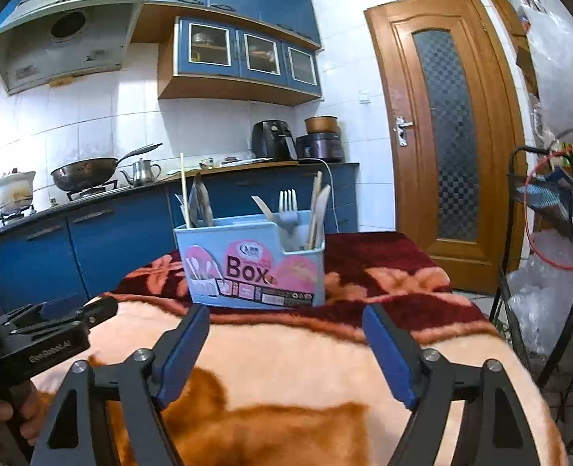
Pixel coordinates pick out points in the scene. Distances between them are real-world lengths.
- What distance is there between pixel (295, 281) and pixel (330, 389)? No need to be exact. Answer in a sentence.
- Taking depth into account, pixel (295, 281) and pixel (330, 389) are 140 mm apart.
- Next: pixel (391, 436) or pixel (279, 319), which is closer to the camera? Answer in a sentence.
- Measured from the camera, the closer of pixel (391, 436) and pixel (279, 319) is pixel (391, 436).
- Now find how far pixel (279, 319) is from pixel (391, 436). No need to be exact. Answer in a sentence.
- Pixel (391, 436) and pixel (279, 319) are 178 mm apart.
